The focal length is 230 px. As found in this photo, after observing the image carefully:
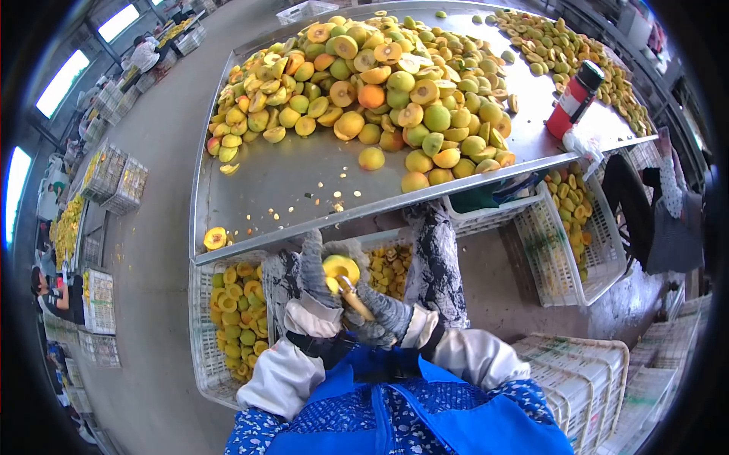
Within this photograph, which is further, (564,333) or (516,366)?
(564,333)

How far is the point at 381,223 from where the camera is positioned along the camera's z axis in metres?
0.887

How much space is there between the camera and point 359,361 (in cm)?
35.4

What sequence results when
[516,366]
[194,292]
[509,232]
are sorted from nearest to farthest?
[516,366] < [194,292] < [509,232]

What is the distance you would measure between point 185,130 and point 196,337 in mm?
1285

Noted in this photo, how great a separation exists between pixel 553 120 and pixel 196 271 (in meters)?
1.255

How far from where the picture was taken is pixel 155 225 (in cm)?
101.9

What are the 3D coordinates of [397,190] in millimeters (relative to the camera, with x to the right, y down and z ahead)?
(71, -72, 494)

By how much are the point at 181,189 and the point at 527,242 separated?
179.5cm

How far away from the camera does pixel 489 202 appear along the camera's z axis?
57.8 cm

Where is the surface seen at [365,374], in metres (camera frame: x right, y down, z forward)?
(0.003, 0.245, 0.323)

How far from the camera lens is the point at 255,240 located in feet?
1.430

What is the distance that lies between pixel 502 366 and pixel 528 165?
0.407 meters

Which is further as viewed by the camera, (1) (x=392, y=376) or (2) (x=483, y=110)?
(2) (x=483, y=110)

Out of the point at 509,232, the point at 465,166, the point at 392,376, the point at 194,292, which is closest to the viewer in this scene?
the point at 392,376

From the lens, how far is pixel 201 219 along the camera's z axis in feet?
1.676

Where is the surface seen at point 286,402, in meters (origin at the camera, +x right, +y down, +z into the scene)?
(-0.102, 0.236, 0.230)

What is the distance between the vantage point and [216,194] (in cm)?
56.0

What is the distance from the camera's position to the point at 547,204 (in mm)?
580

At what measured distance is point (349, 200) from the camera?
19.63 inches

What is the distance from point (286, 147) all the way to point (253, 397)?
57.2cm

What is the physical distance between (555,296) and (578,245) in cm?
25.7
